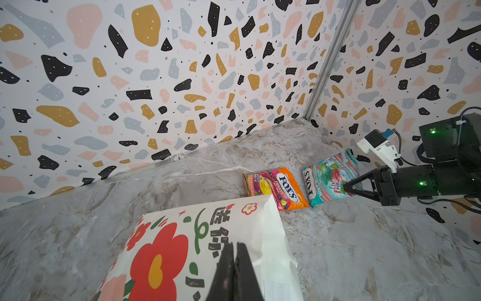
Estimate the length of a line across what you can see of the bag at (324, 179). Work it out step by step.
Real size ≈ 15.3 cm
Edge pixels: (306, 186), (358, 169)
Size in pixels = √((358 − 306)² + (186 − 169)²) = 55 px
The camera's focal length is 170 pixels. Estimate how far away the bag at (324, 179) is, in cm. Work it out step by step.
Distance from the camera = focal length × real size / size in pixels = 170 × 15.3 / 55 = 47.3 cm
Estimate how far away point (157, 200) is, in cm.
44.6
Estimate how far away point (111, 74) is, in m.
0.357
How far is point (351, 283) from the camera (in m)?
0.359
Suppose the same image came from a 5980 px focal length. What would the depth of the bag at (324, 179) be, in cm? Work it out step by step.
Distance from the camera = focal length × real size / size in pixels = 5980 × 15.3 / 55 = 1663.5 cm
